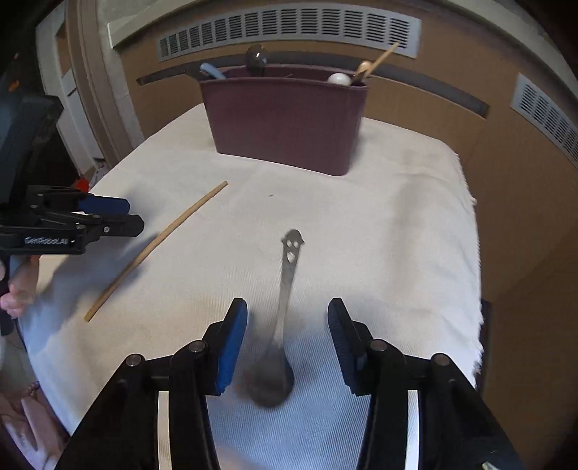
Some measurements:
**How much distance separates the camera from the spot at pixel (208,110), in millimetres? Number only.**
211

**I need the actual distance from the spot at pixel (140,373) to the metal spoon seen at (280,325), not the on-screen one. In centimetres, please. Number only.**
9.3

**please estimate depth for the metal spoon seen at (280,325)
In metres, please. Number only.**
0.134

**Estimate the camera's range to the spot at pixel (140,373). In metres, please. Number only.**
0.052

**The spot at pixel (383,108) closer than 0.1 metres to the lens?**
No

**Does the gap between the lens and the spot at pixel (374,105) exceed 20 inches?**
No

